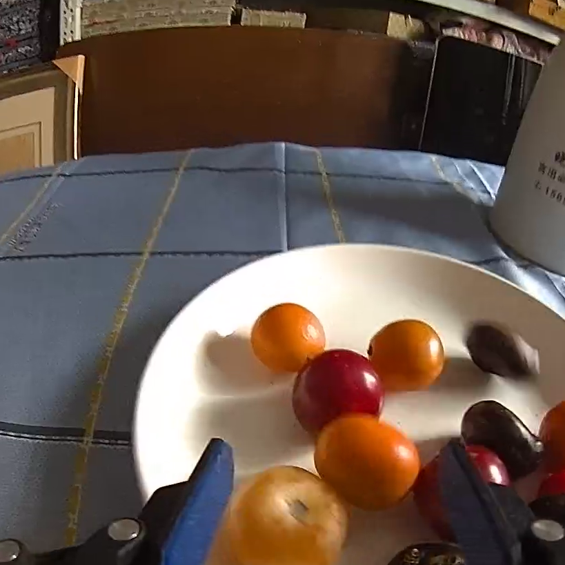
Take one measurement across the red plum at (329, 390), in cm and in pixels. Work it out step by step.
Real size ≈ 3.8 cm
Edges: (292, 403), (376, 375)
Size in pixels = √((376 − 292)² + (403 − 375)²) = 89 px
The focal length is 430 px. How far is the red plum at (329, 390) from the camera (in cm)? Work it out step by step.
Distance = focal length × real size / size in pixels = 430 × 3.8 / 89 = 18.4 cm
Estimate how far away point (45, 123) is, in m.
0.74
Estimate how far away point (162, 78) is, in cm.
82.0
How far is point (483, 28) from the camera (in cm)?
91.1
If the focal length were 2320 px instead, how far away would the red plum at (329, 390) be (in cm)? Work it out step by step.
Distance = focal length × real size / size in pixels = 2320 × 3.8 / 89 = 99.1 cm
